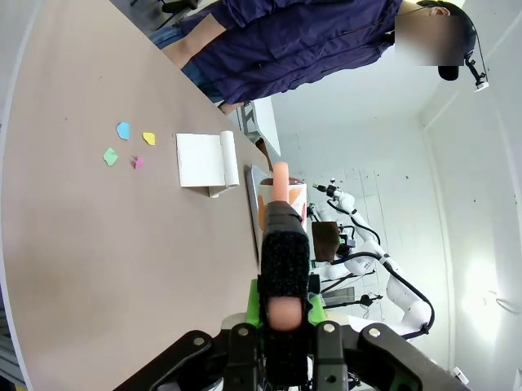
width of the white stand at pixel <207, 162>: 108 mm
